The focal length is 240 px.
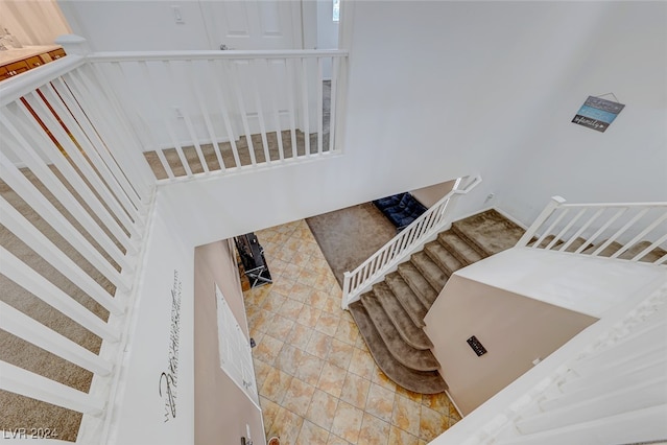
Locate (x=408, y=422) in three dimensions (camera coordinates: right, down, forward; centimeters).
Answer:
(85, 226, 272)

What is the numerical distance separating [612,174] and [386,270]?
2.80m

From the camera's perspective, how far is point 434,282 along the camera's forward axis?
11.0 ft

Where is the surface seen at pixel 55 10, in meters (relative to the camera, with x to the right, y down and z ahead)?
(-2.72, -2.07, 2.36)

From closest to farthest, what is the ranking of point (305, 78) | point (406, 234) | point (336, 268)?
point (305, 78) < point (406, 234) < point (336, 268)

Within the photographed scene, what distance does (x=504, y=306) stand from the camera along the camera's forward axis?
204cm

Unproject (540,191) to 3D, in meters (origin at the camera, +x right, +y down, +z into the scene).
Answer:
(2.90, -0.43, 3.39)

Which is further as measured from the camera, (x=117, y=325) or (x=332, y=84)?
(x=332, y=84)

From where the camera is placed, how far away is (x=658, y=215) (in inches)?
98.3

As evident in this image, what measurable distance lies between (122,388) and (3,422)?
329mm

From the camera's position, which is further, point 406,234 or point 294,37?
point 406,234

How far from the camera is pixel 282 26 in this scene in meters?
2.28

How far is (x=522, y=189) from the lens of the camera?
11.7ft

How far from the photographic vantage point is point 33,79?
0.75 m

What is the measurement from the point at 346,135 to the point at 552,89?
272 cm

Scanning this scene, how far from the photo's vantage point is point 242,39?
2.22 m

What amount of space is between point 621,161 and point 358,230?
12.7 feet

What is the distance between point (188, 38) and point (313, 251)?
3440 mm

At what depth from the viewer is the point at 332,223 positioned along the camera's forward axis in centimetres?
546

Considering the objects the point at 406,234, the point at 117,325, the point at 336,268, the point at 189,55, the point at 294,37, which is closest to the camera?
the point at 117,325

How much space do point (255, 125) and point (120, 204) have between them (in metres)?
1.68

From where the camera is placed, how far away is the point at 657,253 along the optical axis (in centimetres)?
240

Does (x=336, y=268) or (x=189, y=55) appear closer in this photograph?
(x=189, y=55)
